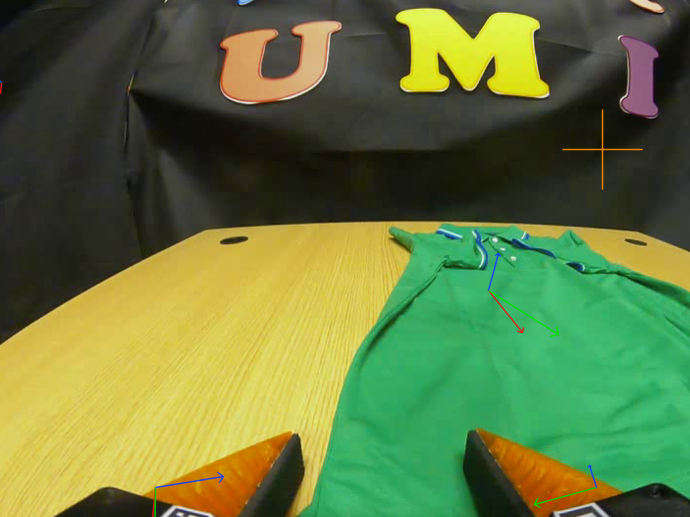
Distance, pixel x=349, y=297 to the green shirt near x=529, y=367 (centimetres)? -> Roughly 18.6 cm
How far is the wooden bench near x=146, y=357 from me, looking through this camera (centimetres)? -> Roughly 21.5 cm
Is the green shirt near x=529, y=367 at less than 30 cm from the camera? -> Yep
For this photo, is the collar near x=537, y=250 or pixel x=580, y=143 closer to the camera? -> The collar near x=537, y=250
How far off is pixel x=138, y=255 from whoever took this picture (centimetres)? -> Roughly 79.9 cm
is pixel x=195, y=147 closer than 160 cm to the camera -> Yep
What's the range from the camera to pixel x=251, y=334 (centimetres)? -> Roughly 25.3 cm
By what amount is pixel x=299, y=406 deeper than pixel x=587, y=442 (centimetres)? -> Roughly 7.0 cm
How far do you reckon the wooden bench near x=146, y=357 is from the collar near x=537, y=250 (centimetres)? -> Roughly 49.1 cm
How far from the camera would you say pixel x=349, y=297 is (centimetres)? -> Roughly 31.2 cm
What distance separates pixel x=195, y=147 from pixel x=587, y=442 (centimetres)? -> Roughly 89.2 cm
